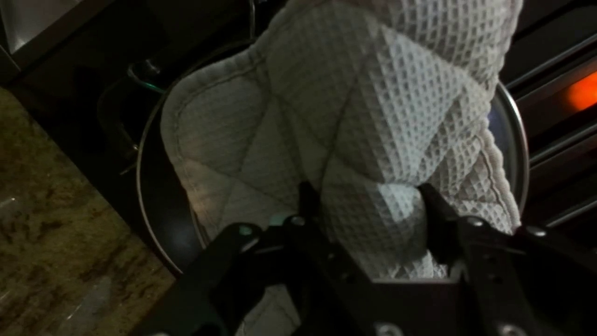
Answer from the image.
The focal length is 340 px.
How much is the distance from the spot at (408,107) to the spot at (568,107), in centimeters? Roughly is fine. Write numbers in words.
Twenty-five centimetres.

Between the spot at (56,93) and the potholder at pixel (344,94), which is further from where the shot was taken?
The spot at (56,93).

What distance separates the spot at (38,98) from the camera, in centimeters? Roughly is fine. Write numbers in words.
Thirty centimetres.

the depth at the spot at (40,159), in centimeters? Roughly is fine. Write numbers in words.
Thirty-two centimetres.

